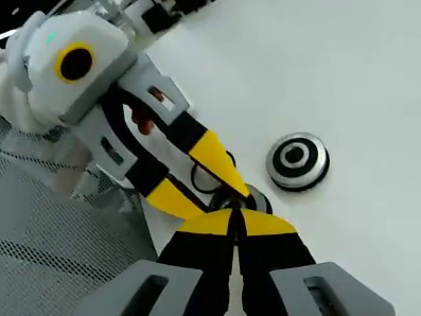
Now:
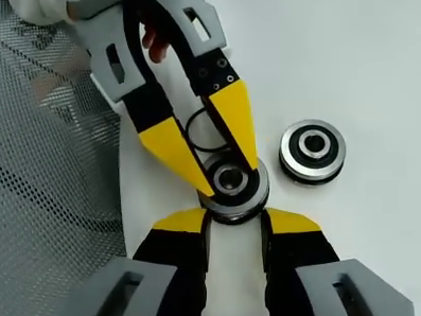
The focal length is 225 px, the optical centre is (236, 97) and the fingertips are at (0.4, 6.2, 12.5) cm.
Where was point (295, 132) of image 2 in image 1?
[276, 151]
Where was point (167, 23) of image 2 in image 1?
[139, 104]
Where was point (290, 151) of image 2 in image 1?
[275, 169]
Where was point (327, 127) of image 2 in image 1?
[302, 136]
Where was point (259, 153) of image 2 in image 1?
[249, 180]
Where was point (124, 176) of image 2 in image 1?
[155, 235]
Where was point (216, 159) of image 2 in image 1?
[216, 197]
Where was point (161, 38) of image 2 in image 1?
[142, 116]
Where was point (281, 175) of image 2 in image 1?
[277, 190]
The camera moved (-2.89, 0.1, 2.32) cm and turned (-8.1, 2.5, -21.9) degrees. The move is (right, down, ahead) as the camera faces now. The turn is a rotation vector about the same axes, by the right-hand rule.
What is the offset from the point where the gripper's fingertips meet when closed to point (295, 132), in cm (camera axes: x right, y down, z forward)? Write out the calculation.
Match in image 1: (276, 151)
Lens distortion: small
With the camera's turn undone = (276, 151) rotated by (8.1, -2.5, 21.9) degrees = (249, 128)
Parallax in x = 249 - 295 = -46 px
Pixels from centre = 249 - 236 = 13 px
Depth = (focal length · move right - pixels from centre · move ahead) / parallax = (225 · (-2.89) - 13 · 2.32) / (-46) = (-650.25 - 30.16) / (-46) = -680.41 / (-46) = 14.8 cm
Right of the camera = (x - centre x) · depth / focal length = (295 - 236) · 14.8 / 225 = 3.9 cm
Down from the camera = (y - centre y) · depth / focal length = (132 - 97) · 14.8 / 225 = 2.3 cm
Offset = (right, down, depth) - fingertips = (3.9, 2.3, 14.8) - (0.4, 6.2, 12.5) = (3.5, -3.9, 2.3) cm
If I closed now, would that point be between the fingertips? no
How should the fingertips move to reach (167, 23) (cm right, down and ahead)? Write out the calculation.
Match in image 1: (139, 104)
Lens distortion: small
With the camera's turn undone = (139, 104) rotated by (8.1, -2.5, 21.9) degrees = (136, 33)
Parallax in x = 136 - 167 = -31 px
Pixels from centre = 136 - 236 = -100 px
Depth = (focal length · move right - pixels from centre · move ahead) / parallax = (225 · (-2.89) - (-100) · 2.32) / (-31) = (-650.25 - (-232)) / (-31) = -418.25 / (-31) = 13.5 cm
Right of the camera ≈ -4.5 cm
Down from the camera ≈ -4.8 cm
Offset = (right, down, depth) - fingertips = (-4.5, -4.8, 13.5) - (0.4, 6.2, 12.5) = (-4.9, -11.0, 1.0) cm
If I closed now, would that point be between the fingertips? no
